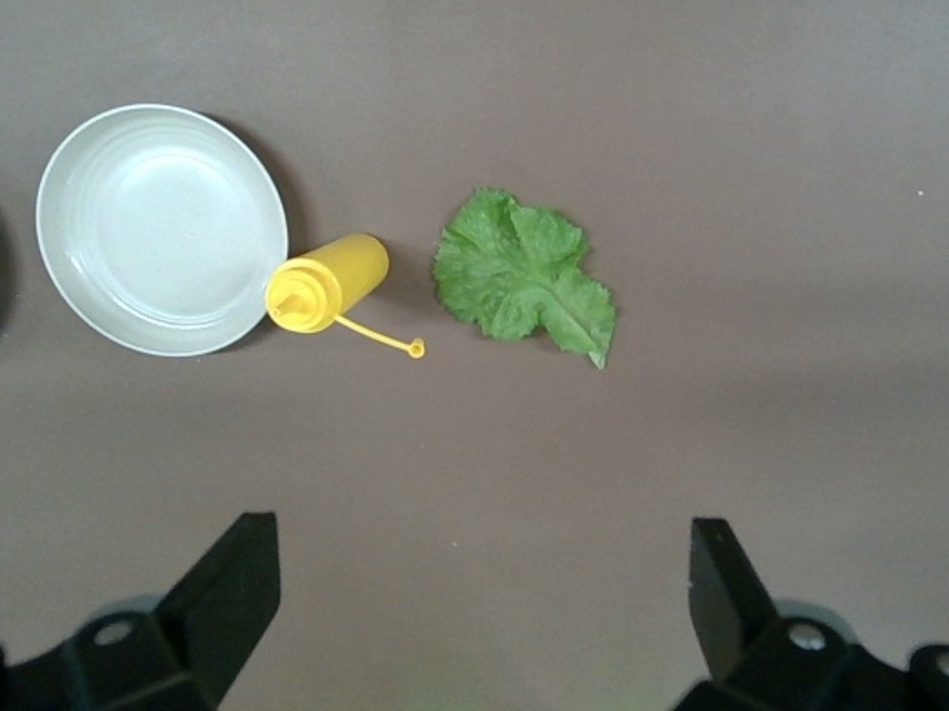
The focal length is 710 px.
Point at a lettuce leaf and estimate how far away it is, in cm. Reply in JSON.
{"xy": [509, 279], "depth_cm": 56.0}
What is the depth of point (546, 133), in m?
0.549
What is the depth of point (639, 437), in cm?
59.8
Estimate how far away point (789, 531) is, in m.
0.613
